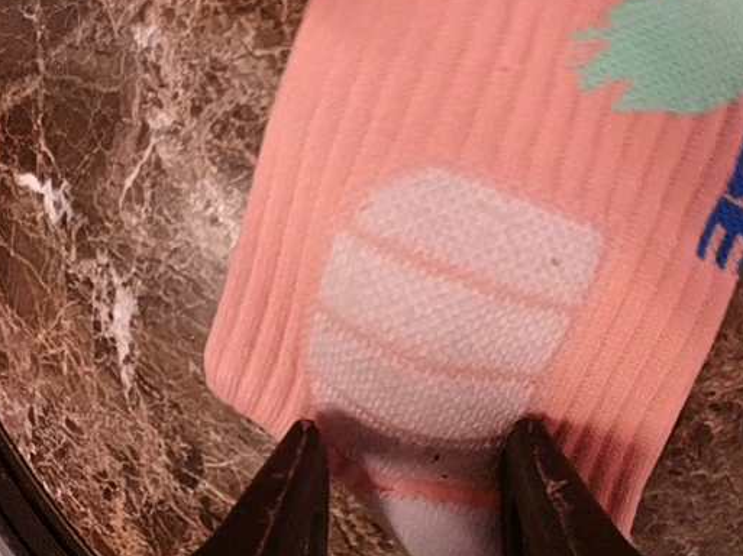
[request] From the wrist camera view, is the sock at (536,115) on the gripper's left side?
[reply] No
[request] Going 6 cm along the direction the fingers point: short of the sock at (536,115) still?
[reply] No
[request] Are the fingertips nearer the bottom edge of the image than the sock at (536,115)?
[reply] Yes
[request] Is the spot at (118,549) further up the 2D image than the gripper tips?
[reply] No
